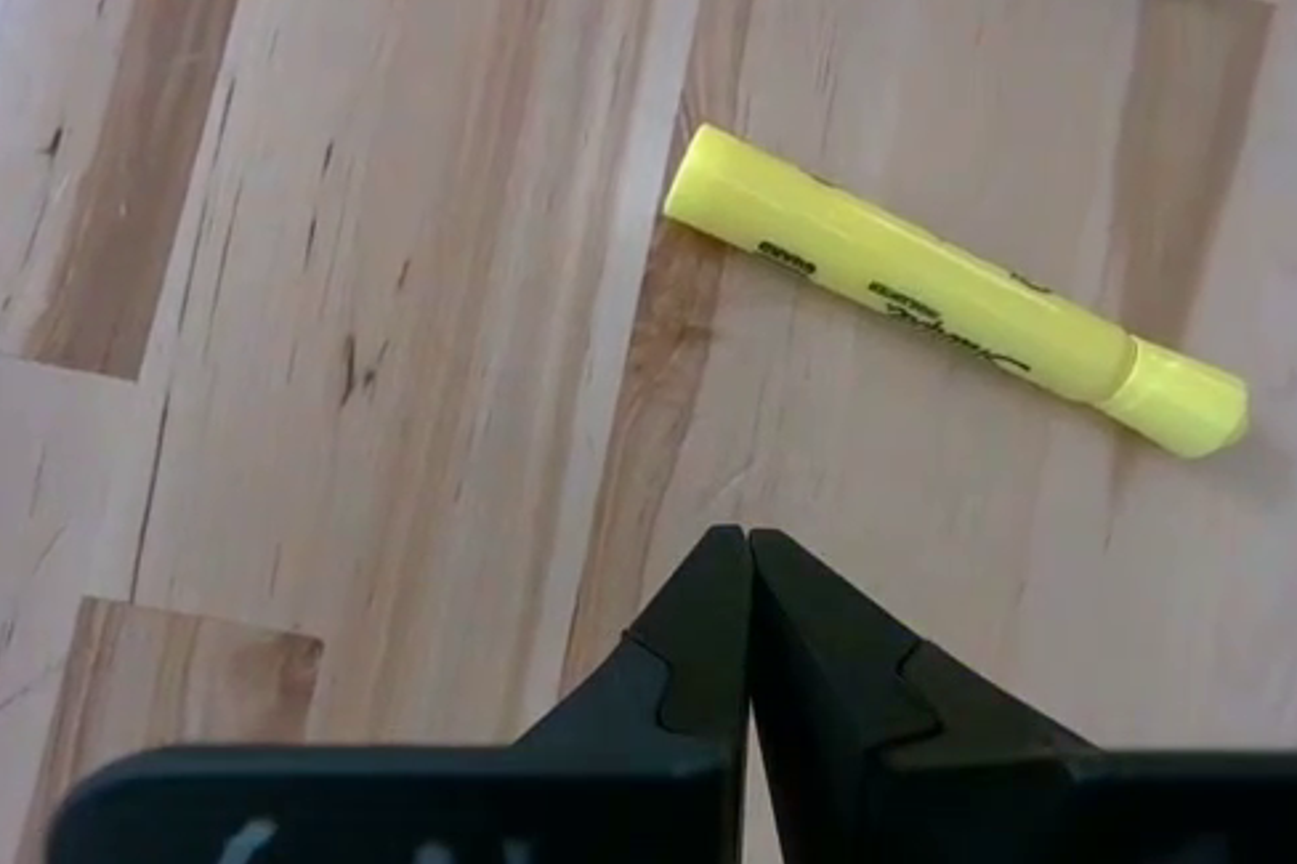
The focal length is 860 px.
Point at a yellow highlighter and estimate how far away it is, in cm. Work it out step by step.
Pixel: (952, 291)
Edge pixels: (677, 165), (1241, 435)
Span in the image = √((1241 - 677)² + (435 - 165)²) = 625 px
Actual span ≈ 11.8 cm
Distance from the camera = focal length × actual span / span in the image = 860 × 11.8 / 625 = 16.2 cm
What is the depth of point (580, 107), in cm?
17.0
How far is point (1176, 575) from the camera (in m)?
0.17
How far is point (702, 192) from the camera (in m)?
0.16
